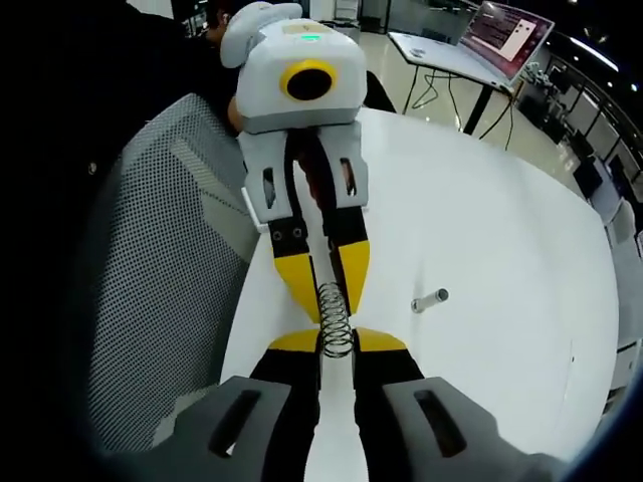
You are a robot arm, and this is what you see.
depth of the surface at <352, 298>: 12.9 centimetres.
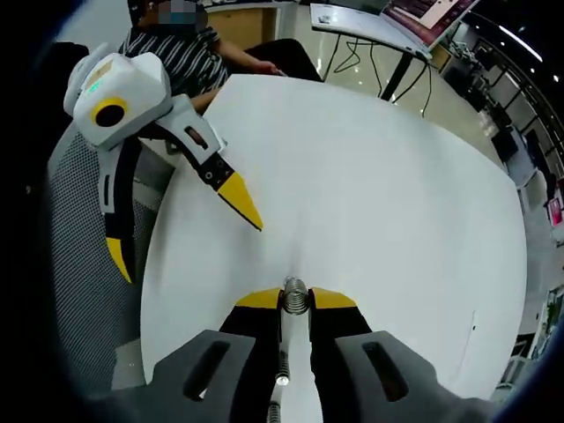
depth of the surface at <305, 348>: 16.8 centimetres.
